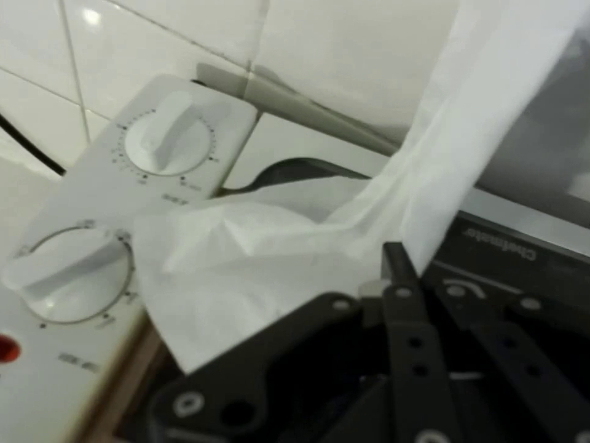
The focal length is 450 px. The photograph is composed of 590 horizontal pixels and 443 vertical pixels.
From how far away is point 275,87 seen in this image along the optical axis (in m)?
0.257

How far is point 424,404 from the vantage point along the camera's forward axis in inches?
2.98

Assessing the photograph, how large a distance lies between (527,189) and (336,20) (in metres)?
0.147

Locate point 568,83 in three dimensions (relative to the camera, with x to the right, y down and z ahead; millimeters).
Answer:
(122, -62, 194)

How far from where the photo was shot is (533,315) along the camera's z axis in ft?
0.363

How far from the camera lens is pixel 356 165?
240 mm

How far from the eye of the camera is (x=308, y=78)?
24.4cm

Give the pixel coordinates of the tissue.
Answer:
(275, 246)

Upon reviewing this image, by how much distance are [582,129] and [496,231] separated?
0.210 feet

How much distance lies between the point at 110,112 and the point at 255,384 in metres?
0.295

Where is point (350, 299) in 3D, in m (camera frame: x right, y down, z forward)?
(0.015, 0.021, 0.121)

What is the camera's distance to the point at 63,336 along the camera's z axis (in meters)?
0.172

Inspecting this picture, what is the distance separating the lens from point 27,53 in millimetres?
313

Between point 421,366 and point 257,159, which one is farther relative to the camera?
point 257,159

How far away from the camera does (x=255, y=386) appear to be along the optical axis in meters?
0.091

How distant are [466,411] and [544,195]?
216mm

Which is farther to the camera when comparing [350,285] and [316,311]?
[350,285]

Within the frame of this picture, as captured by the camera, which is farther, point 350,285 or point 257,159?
point 257,159

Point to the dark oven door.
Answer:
(520, 277)
